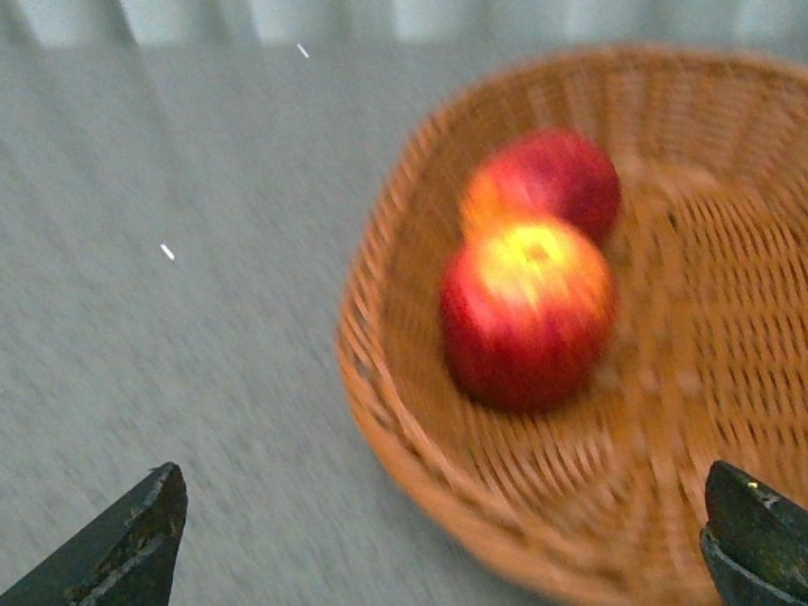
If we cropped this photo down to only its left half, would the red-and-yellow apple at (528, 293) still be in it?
no

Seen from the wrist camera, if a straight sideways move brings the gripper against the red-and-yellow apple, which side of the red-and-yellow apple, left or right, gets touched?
left

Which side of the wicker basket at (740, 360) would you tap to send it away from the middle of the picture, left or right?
left

